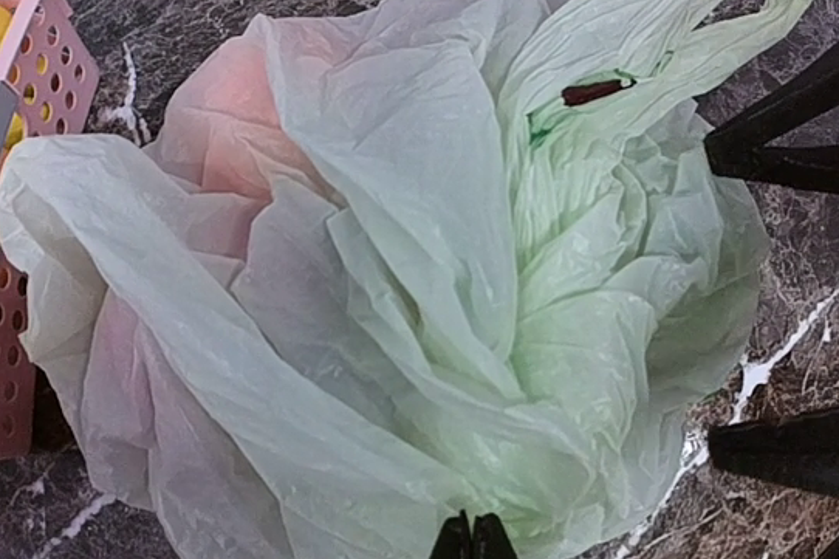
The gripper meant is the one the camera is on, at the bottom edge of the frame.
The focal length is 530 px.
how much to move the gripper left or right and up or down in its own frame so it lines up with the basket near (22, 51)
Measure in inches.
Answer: It's 6.9 in to the left and 3.9 in up in the gripper's frame.
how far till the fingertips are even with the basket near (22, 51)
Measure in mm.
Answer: Roughly 104 mm.
